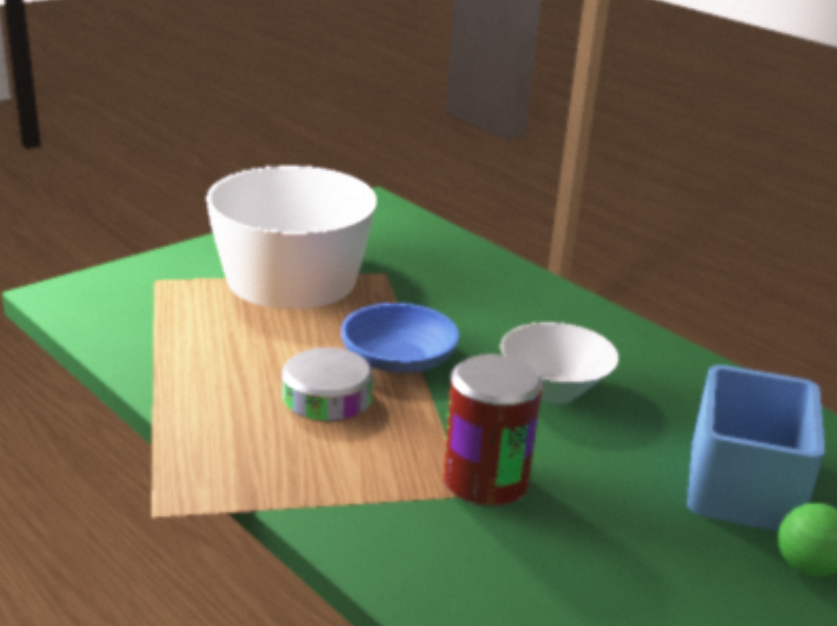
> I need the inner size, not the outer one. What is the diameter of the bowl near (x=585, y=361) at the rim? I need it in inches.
4.3
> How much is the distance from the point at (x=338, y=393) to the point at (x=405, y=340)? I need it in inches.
6.6
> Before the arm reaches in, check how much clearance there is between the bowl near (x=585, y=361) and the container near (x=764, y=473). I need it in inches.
3.4
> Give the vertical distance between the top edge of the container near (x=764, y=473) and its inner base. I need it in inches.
2.8
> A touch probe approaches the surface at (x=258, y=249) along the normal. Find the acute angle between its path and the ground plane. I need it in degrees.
9
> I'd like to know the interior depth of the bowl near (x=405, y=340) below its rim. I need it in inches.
1.1
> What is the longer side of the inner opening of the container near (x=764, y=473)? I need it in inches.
4.3
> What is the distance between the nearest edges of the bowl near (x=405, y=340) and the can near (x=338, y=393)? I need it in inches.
0.3
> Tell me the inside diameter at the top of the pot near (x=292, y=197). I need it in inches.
7.1
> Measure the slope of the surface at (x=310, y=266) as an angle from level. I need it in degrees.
79
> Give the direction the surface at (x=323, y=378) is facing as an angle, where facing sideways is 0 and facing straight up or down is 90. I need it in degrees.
89
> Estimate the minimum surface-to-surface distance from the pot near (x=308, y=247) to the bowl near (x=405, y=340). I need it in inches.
2.5
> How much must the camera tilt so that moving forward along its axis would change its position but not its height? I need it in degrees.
28
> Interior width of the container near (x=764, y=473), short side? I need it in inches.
3.2
